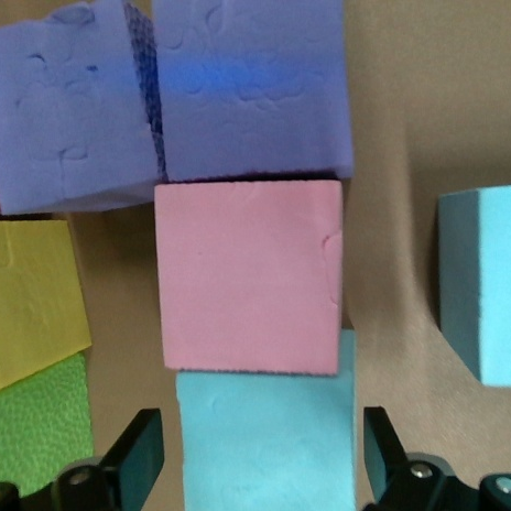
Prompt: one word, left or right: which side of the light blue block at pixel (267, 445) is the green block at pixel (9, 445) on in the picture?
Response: Left

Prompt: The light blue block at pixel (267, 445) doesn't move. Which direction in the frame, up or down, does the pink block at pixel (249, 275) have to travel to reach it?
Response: Down

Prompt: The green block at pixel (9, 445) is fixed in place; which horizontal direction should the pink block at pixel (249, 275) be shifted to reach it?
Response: Left

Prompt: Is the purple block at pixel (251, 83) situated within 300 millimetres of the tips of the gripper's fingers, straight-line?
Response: Yes

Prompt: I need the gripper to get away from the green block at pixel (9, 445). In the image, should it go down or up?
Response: Up

